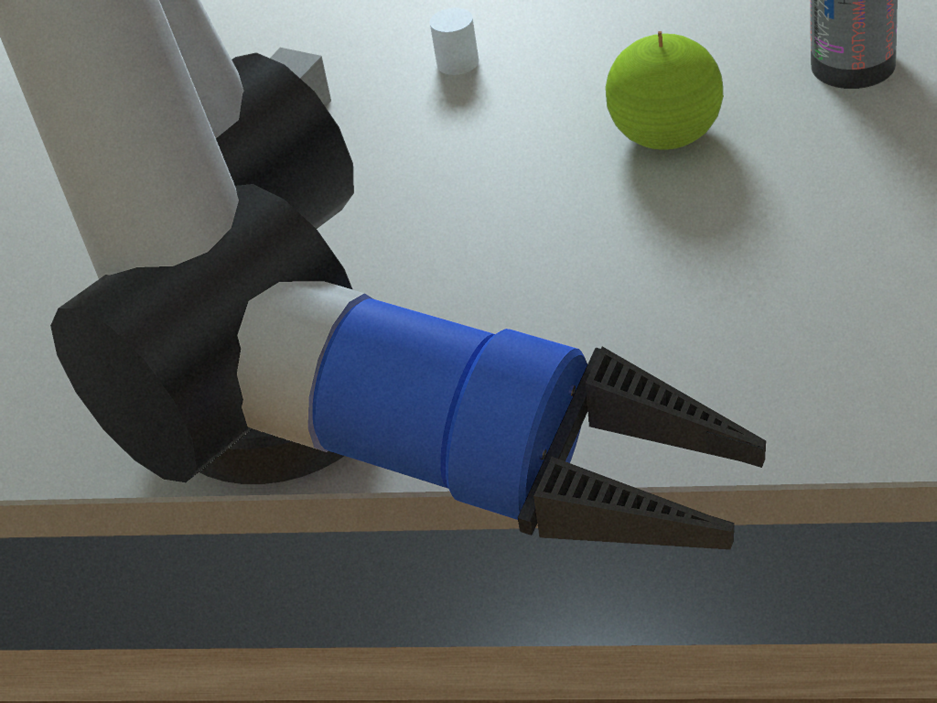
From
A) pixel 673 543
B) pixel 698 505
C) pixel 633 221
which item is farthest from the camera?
pixel 633 221

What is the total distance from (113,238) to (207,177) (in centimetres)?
5.0

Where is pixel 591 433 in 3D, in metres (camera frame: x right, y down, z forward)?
(0.066, 0.044, 1.022)

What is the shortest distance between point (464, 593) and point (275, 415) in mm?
1050

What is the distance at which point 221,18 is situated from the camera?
54.52 inches

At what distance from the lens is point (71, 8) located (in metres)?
0.83

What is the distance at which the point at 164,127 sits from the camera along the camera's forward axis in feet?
2.76

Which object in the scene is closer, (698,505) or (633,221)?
(698,505)

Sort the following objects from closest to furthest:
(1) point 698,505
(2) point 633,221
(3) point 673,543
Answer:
(3) point 673,543 < (1) point 698,505 < (2) point 633,221

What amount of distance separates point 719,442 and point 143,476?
0.37 m

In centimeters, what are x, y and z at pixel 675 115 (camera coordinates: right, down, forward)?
(12.6, -14.3, 115.6)

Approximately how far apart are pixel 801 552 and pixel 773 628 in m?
0.10

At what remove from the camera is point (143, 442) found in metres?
0.86

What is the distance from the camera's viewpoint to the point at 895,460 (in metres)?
0.98

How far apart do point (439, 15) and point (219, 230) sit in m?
0.48

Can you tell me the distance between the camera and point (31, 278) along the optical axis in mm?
1186

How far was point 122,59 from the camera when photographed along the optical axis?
837mm

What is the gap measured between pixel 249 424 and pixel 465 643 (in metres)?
1.00

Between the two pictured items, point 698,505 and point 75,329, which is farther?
point 698,505

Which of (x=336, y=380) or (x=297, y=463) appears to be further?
(x=297, y=463)

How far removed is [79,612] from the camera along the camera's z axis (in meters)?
1.90

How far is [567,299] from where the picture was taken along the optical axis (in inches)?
43.52

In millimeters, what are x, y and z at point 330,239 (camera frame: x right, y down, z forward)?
(-85, -69, 1176)
